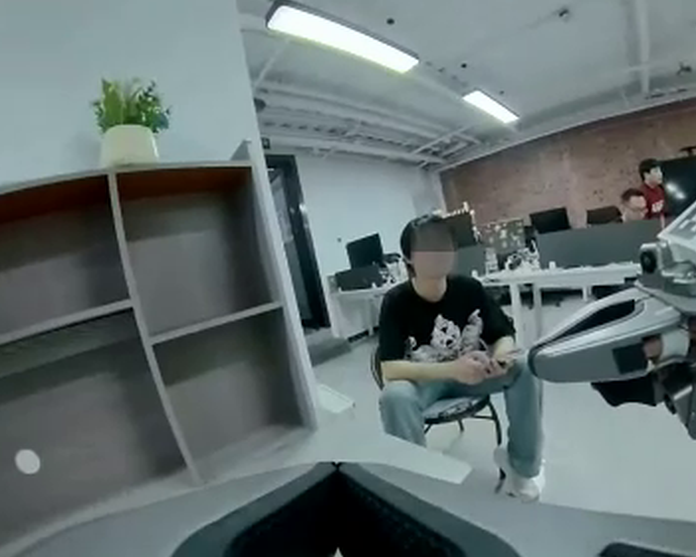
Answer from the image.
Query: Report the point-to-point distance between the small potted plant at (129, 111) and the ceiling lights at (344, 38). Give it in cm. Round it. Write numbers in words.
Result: One hundred eighty-two centimetres.
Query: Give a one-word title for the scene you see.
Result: Office
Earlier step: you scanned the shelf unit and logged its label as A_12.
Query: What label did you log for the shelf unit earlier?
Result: A_12
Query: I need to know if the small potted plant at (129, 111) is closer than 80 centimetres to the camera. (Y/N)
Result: Y.
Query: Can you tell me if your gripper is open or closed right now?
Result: I can't tell for certain from this view whether my gripper is open or closed.
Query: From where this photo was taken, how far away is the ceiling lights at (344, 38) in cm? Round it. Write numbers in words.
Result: One hundred sixty-eight centimetres.
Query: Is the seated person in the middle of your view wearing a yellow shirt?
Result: No, the seated person's shirt is black with a graphic on the front.
